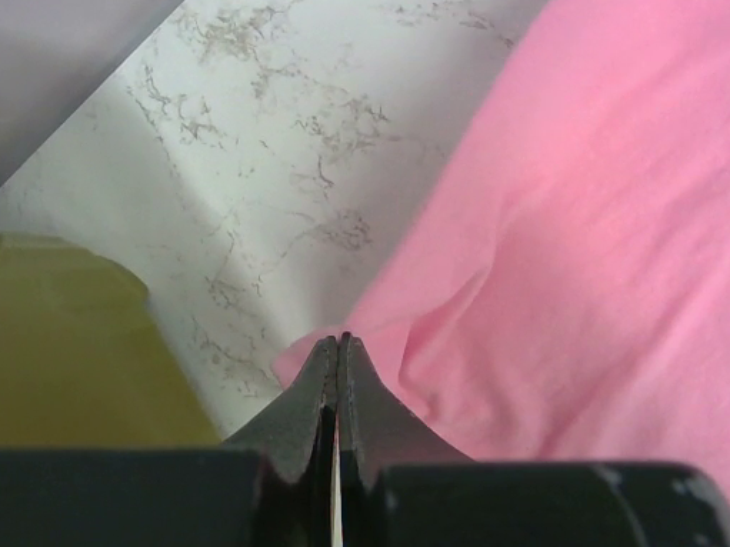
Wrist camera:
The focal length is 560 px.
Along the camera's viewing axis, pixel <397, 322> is 221 millimetres out.
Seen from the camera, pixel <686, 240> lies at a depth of 220 millimetres.
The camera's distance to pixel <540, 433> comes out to 235 millimetres.
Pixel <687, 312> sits 221 millimetres from the camera.
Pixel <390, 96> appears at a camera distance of 239 millimetres.
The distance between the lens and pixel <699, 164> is 218 millimetres.
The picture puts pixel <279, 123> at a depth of 250 millimetres.
